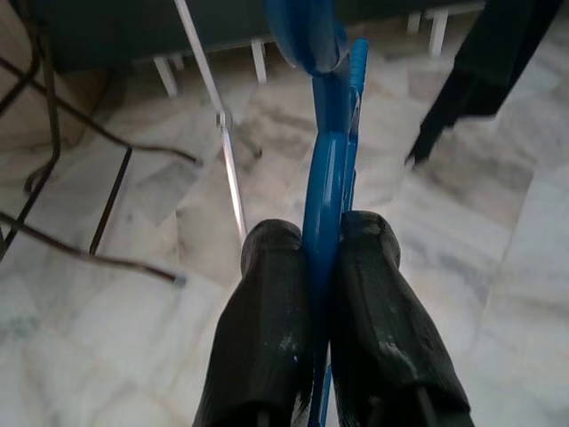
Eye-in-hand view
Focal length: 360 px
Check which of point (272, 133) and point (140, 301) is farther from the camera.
Point (272, 133), I'd say.
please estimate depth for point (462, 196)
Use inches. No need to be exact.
38 in or so.
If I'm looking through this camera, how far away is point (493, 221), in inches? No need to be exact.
Depth: 36 in.
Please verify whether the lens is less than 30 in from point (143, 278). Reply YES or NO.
NO
